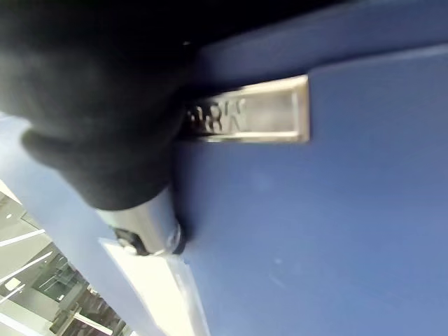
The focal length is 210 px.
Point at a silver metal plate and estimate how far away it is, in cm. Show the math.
Location: (268, 111)
Opposite edges: (187, 108), (308, 108)
Size in the image = 308 - 187 = 121 px
True size ≈ 3.8 cm
Distance from the camera = focal length * true size / size in the image = 210 * 3.8 / 121 = 6.6 cm
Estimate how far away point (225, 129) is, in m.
0.074
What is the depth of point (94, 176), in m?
0.069
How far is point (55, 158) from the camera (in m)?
0.064
